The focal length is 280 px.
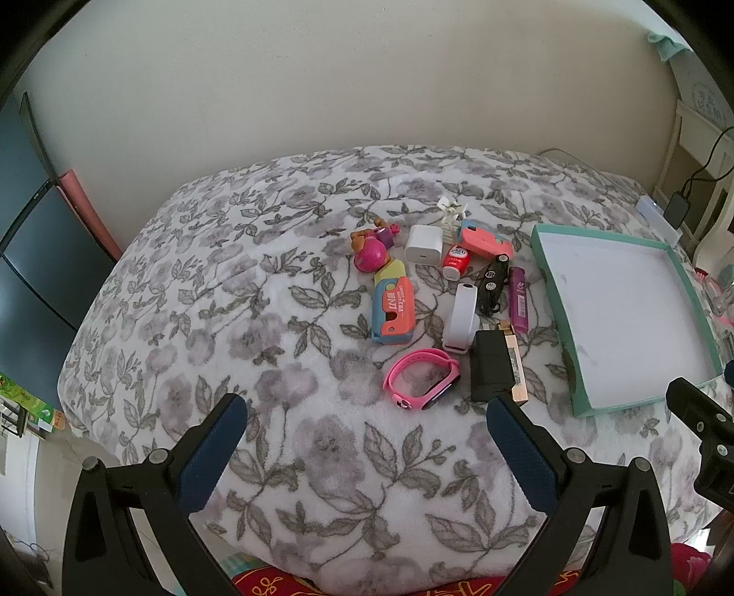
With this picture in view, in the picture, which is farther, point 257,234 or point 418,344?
point 257,234

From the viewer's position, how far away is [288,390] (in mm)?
262

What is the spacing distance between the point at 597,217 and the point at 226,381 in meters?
0.587

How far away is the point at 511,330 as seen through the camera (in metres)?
0.240

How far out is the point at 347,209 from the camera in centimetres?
38.5

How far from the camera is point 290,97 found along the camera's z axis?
1.584 feet

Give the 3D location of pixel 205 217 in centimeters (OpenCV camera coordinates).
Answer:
(-33.9, -20.7, 50.0)

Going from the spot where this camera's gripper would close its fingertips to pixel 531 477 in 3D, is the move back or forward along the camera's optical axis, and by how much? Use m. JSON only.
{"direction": "back", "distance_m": 0.062}

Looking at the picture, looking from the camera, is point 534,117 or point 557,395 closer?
point 557,395

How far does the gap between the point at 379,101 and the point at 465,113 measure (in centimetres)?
18.1

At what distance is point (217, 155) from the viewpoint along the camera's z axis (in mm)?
621

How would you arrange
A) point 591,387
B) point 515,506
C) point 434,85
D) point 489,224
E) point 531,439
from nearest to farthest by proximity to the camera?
point 531,439
point 515,506
point 591,387
point 489,224
point 434,85

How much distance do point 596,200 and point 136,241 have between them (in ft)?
3.410

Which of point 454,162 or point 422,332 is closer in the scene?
point 422,332

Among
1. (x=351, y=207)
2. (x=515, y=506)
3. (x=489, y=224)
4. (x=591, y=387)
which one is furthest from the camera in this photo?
(x=351, y=207)

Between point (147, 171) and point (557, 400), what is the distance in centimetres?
119.8

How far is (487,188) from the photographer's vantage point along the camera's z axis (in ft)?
1.251

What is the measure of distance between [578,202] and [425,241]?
1.044 ft

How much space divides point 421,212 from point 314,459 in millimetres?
339

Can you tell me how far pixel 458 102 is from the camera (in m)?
0.434

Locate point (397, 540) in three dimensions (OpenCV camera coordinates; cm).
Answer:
(2.5, 18.0, 17.1)

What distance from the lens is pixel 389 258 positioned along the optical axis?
0.326 metres

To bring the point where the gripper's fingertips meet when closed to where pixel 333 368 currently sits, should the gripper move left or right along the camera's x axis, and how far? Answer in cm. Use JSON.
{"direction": "left", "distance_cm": 3.1}

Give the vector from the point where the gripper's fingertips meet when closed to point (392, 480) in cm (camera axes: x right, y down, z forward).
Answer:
(2.2, 10.0, 7.1)

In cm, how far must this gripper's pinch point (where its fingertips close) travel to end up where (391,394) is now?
12.0

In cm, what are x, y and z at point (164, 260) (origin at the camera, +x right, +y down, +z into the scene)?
(-40.0, -10.9, 44.7)

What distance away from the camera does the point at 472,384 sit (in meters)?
0.223
